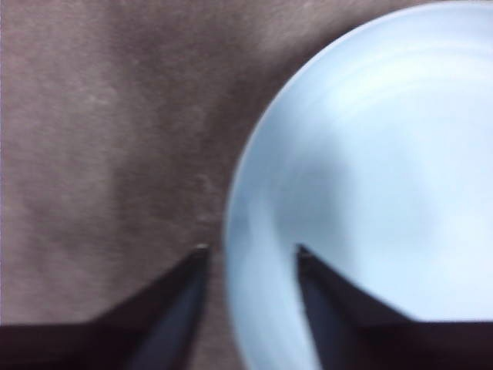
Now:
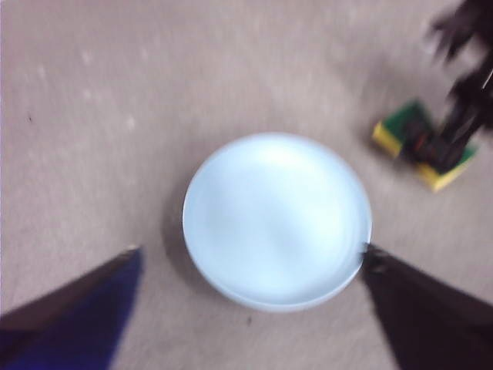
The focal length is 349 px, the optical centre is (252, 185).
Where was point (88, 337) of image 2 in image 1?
on the gripper
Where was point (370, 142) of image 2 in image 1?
out of view
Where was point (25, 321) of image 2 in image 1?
on the gripper
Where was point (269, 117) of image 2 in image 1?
out of view
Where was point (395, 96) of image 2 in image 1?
out of view
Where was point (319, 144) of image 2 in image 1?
out of view
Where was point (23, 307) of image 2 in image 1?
on the gripper
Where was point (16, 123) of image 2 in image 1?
out of view
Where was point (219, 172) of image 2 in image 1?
[319, 106]
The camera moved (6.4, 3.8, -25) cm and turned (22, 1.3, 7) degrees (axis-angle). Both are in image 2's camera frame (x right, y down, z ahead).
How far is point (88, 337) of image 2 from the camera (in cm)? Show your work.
Match in image 1: it moves with the camera, so can't triangulate
Depth by eye ≈ 6.7 cm
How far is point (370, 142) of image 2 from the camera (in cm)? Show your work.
Match in image 1: out of view, so can't triangulate
Depth by eye ≈ 44.4 cm
